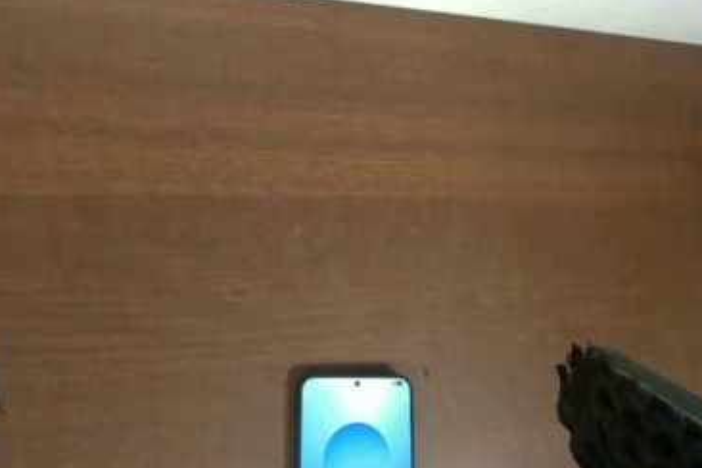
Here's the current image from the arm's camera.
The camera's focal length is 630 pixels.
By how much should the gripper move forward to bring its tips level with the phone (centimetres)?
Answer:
The phone: 19.0 cm.
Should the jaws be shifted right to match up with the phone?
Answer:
yes
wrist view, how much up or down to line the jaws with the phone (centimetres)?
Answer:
About 25.4 cm down.
